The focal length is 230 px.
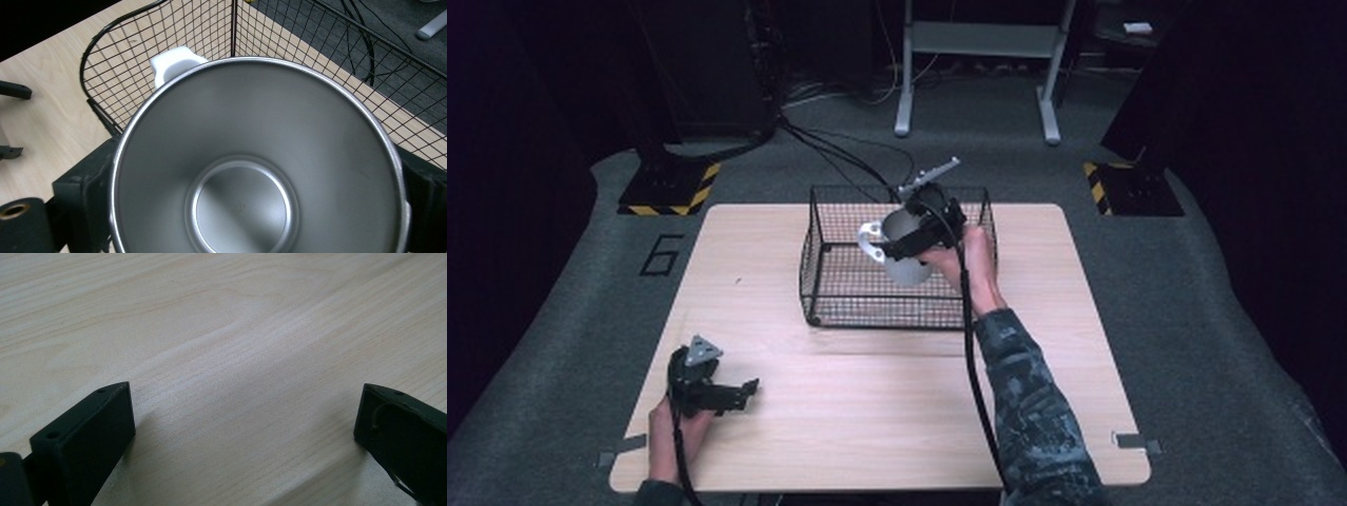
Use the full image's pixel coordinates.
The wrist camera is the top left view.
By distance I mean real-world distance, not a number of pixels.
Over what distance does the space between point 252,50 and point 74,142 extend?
0.305m

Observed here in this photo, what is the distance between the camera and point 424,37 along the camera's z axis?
1063mm

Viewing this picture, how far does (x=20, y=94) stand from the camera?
0.341 metres

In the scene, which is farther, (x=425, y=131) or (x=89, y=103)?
(x=425, y=131)

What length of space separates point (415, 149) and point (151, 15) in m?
0.477

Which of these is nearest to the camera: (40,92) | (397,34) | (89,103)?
(89,103)

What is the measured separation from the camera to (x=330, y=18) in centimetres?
116.8

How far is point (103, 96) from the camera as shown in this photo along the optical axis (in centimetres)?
35.2

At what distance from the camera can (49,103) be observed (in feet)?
1.153

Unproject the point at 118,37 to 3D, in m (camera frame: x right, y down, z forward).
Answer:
(-0.187, -0.159, 0.408)

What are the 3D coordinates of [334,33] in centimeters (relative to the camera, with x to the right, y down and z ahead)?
(54.6, -45.6, 111.5)

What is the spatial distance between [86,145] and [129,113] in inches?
2.80

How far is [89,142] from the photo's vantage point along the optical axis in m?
0.320

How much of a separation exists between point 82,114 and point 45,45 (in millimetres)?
177

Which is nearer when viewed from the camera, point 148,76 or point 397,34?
point 148,76

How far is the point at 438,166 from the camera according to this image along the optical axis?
0.954 ft

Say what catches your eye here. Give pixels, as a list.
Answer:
- steel cup (258, 163)

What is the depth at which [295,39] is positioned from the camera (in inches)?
15.55
